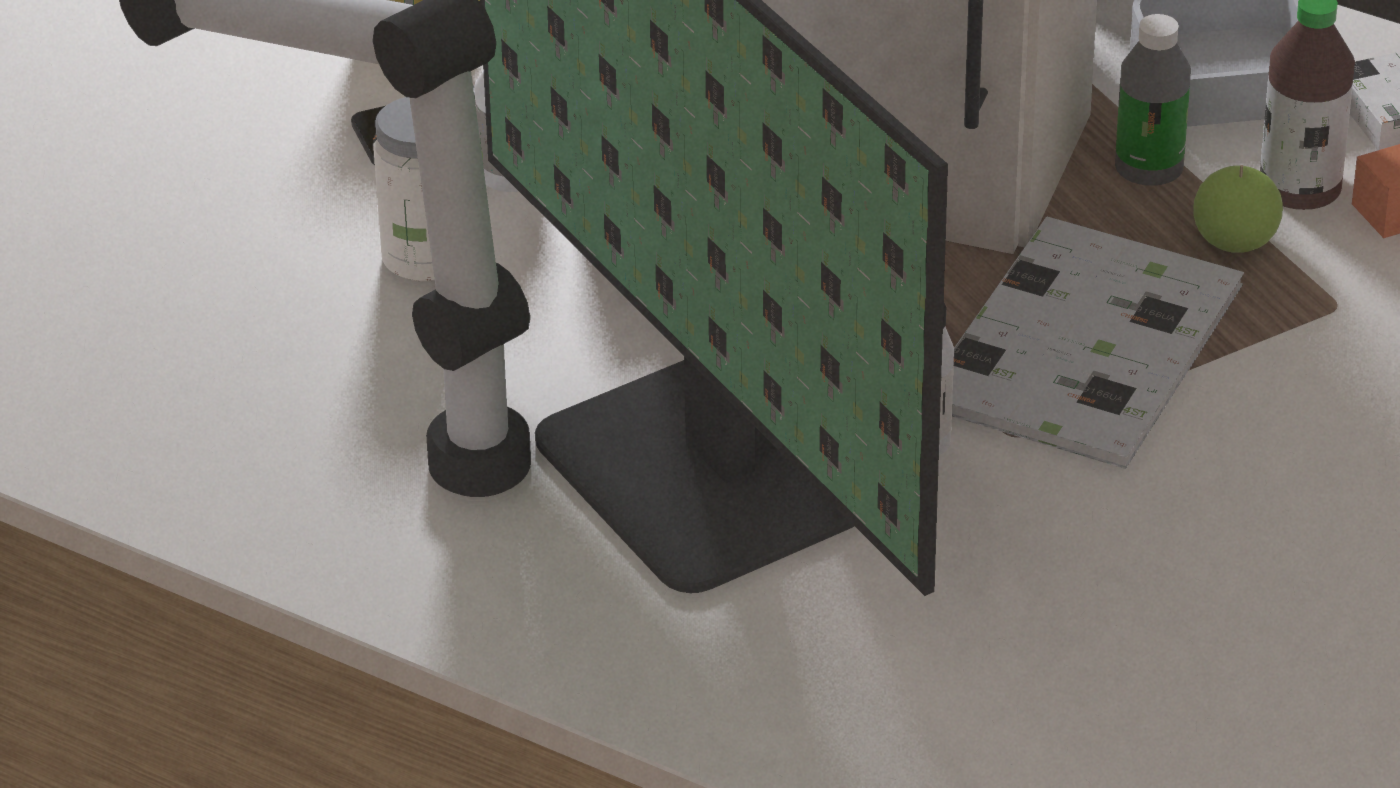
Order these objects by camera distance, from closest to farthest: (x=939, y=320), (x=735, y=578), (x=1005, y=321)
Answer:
(x=939, y=320) → (x=735, y=578) → (x=1005, y=321)

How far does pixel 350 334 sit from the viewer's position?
10.817 ft

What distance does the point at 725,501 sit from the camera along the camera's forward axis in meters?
3.130

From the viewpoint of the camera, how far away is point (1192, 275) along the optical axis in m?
3.320

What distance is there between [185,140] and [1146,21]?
30.41 inches

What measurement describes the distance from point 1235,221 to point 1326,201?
11.9 centimetres

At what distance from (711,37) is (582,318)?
0.471m

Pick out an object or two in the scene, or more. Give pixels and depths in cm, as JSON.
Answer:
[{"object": "monitor", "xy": [739, 275], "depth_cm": 297.7}, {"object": "bottle", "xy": [1153, 105], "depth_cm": 337.7}]

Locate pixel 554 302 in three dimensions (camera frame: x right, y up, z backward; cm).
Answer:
(-11.1, 7.0, -332.4)

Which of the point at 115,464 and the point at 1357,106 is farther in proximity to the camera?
the point at 1357,106

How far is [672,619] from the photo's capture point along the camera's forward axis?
3050 millimetres

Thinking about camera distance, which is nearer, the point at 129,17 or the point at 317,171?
the point at 129,17

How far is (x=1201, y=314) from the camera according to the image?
10.773 feet

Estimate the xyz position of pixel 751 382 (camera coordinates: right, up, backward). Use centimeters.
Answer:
(3.6, 0.8, -302.2)

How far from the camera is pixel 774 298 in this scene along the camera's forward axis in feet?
9.655

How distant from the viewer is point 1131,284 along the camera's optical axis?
3312 millimetres

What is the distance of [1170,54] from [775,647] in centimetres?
63.5

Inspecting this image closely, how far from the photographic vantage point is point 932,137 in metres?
3.313
